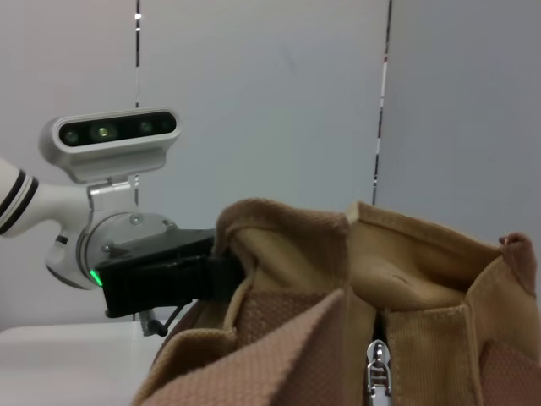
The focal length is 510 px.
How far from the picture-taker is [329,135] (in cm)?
84.3

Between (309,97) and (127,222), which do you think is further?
(309,97)

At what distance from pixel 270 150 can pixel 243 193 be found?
0.269 feet

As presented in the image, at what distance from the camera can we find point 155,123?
355 millimetres

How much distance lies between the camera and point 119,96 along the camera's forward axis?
75.8cm

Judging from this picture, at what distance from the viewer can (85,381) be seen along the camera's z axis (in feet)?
2.190

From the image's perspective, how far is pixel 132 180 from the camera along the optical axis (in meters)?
0.377

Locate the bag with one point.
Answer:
(363, 305)

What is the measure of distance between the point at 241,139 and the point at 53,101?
0.907 feet

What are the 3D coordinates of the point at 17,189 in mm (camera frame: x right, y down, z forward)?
(-200, -12, 400)

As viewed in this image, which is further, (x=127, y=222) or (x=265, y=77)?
(x=265, y=77)

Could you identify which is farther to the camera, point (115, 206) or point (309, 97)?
point (309, 97)

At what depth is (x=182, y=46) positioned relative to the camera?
764 millimetres

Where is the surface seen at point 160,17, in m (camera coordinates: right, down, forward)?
(-0.168, -0.271, 0.748)

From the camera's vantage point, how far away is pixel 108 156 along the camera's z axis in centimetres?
34.8

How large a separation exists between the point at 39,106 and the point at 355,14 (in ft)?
1.633

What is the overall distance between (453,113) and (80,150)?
0.527 m

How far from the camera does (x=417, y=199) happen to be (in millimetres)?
780
